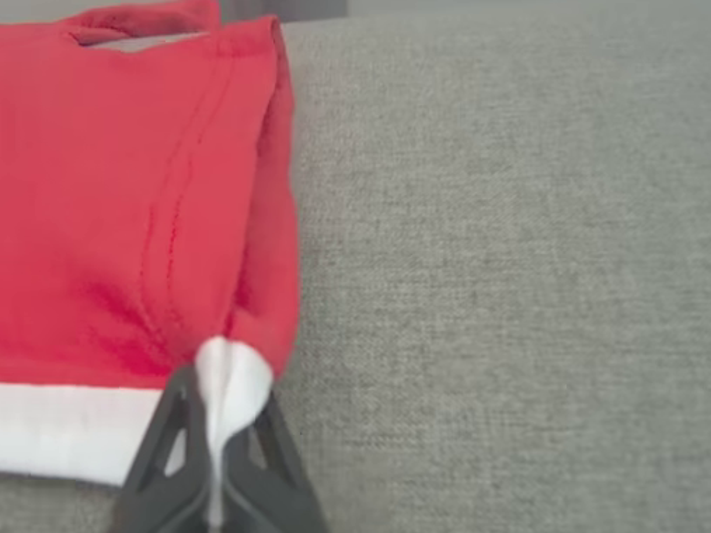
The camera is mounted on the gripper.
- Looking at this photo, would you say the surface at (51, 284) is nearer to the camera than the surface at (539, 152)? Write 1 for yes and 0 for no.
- 1
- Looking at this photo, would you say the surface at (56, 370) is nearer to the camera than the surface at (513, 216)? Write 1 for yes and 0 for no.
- 1
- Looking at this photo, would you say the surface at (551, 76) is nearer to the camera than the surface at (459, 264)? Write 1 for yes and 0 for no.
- 0
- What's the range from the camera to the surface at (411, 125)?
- That's 7.7 inches.
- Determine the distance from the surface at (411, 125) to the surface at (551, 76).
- That's roughly 1.6 inches.
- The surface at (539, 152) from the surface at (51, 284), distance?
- My estimate is 4.8 inches.
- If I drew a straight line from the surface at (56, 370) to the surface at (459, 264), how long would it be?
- roughly 3.5 inches
